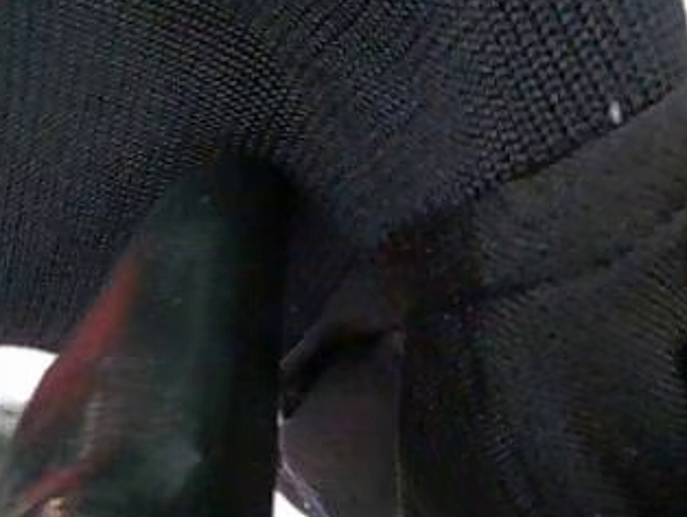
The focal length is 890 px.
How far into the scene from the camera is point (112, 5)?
8.2 cm

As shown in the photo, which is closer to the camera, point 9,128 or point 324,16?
point 324,16

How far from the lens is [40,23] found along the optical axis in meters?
0.086

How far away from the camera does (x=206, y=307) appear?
64 mm

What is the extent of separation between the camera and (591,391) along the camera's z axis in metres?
0.067

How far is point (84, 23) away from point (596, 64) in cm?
4.9

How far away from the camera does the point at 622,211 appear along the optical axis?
0.064 metres

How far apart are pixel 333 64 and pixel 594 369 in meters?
0.032

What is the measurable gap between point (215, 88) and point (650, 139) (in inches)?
1.57

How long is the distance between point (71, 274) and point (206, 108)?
30 mm

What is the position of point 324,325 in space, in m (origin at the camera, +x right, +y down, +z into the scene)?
(-0.002, 0.007, 0.095)

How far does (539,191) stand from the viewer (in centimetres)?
6.5

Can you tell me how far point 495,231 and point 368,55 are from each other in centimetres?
1.8

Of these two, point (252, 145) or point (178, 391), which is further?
point (252, 145)

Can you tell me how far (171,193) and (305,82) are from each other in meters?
0.016

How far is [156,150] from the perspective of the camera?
0.089 metres

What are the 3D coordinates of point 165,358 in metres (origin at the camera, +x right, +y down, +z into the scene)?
(-0.012, 0.007, 0.061)

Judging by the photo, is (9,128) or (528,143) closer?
(528,143)

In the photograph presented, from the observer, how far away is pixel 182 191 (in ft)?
0.257

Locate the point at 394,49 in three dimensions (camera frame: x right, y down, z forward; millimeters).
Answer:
(4, -16, 69)

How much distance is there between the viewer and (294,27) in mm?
74
